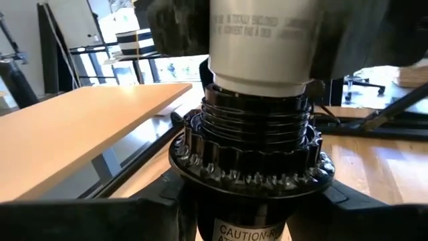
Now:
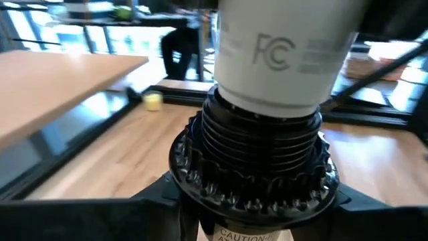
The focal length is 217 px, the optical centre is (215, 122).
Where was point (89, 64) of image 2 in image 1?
[139, 94]
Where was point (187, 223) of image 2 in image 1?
on the gripper
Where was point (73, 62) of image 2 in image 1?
[126, 93]
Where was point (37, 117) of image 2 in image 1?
[100, 142]
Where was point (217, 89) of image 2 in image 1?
moved
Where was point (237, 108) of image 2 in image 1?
moved
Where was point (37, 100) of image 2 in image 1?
[99, 127]
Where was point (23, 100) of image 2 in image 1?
[88, 128]
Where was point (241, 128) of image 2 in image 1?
moved
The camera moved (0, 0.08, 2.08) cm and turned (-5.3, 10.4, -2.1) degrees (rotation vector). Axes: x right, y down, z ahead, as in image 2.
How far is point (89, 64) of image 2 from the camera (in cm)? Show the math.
Same point in image 1: (139, 94)
Lens distortion: small
With the camera's turn undone = (139, 94) rotated by (5.3, -10.4, 2.1) degrees = (91, 66)
Disparity in x = 91 - 89 = 2 px, too small to triangulate
Depth ~ 85.3 cm
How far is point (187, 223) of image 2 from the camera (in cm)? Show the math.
Same point in image 1: it moves with the camera, so can't triangulate
Depth ~ 6.7 cm
